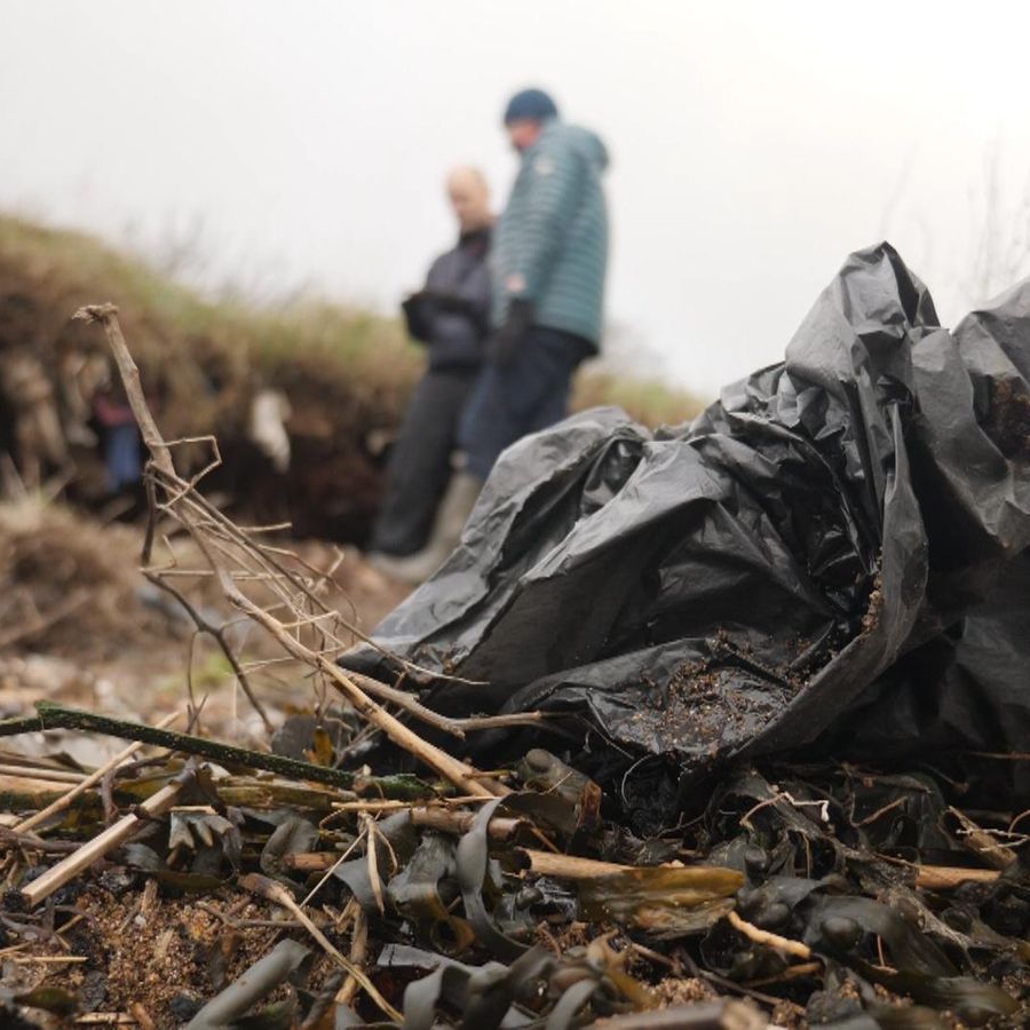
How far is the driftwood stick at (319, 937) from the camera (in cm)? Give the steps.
Edge pixels: (246, 876), (401, 1017)
Real size ~ 25.9 cm
Size in the image = sqrt((401 - 246)**2 + (1017 - 876)**2) = 210 px
Focal length ~ 1050 px
Depth = focal length * real size / size in the image = 1050 * 25.9 / 210 = 129.5 cm
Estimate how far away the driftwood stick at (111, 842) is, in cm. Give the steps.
Edge pixels: (23, 900), (183, 786)
Real size ~ 25.5 cm
Size in the image = sqrt((183 - 23)**2 + (900 - 786)**2) = 196 px
Depth = focal length * real size / size in the image = 1050 * 25.5 / 196 = 136.6 cm
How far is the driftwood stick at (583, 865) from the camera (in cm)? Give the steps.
Edge pixels: (522, 851), (632, 868)
Real size ~ 14.5 cm
Size in the image = sqrt((632 - 522)**2 + (868 - 851)**2) = 111 px
Depth = focal length * real size / size in the image = 1050 * 14.5 / 111 = 137.2 cm
